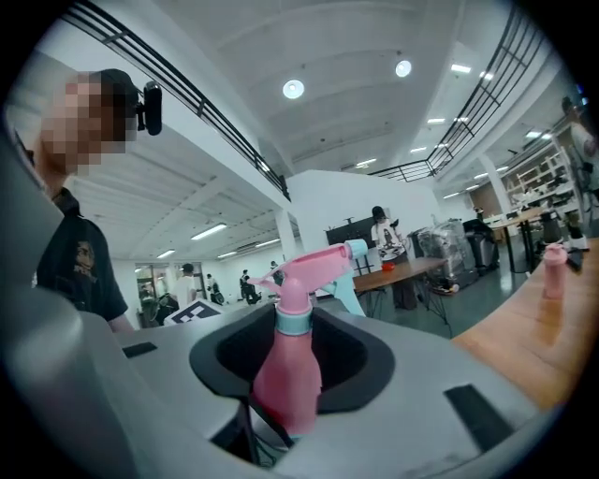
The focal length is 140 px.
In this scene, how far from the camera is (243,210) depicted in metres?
2.766

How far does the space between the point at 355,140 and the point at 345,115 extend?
4.098 feet

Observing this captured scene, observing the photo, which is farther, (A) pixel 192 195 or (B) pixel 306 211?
(B) pixel 306 211

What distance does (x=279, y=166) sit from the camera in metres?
4.980

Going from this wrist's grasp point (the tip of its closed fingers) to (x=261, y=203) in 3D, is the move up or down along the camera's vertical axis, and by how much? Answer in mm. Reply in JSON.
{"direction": "up", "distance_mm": 652}

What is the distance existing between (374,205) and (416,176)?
285.5 centimetres

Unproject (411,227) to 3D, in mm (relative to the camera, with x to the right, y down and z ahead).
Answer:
(2695, -226, 2759)

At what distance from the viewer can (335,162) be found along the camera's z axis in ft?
18.625

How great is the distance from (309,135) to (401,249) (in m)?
4.534

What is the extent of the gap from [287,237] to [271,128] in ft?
11.326

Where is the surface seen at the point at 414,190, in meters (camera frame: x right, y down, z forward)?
(2.922, -1.166, 2.797)

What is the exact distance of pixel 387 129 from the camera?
399.9 centimetres

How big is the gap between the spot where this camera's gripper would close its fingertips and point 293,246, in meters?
2.742

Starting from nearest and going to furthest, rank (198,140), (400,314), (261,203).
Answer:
1. (198,140)
2. (400,314)
3. (261,203)

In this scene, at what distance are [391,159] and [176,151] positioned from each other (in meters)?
8.050

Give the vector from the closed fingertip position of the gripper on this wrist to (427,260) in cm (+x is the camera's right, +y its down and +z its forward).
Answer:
(154.2, 21.7, 118.3)

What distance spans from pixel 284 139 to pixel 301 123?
77.2cm

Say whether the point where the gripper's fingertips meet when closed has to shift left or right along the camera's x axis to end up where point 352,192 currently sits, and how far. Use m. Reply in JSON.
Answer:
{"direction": "right", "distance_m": 1.396}

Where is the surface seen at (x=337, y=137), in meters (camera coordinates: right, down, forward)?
(1.513, -3.630, 4.419)

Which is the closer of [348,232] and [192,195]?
[192,195]

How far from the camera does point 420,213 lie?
2710 millimetres

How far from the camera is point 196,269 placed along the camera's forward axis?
488.8 cm

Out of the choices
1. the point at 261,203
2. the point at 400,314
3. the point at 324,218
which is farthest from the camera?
the point at 324,218

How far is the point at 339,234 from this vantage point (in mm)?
3253

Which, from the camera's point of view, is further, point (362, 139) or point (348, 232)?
point (362, 139)

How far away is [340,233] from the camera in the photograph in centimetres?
324.9

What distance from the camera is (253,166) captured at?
6.551 ft
